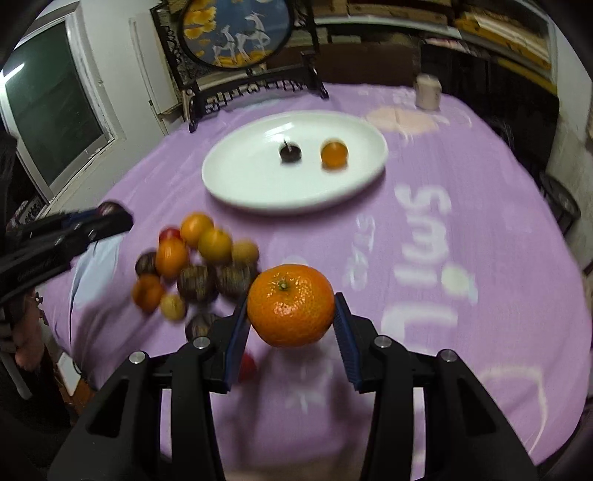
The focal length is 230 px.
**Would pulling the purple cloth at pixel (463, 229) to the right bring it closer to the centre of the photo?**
no

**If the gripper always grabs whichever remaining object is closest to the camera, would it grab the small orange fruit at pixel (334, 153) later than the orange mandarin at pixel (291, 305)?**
yes

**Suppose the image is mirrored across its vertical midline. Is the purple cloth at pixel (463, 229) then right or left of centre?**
left

